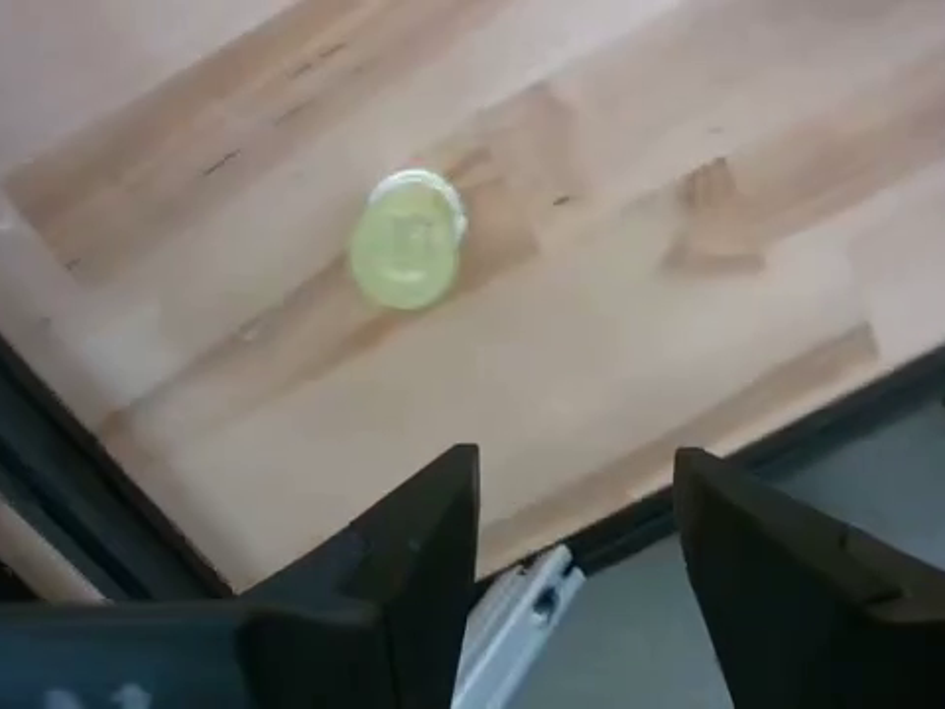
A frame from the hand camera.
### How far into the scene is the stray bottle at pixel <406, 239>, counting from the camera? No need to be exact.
approx. 19cm

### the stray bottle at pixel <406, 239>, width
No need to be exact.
approx. 3cm

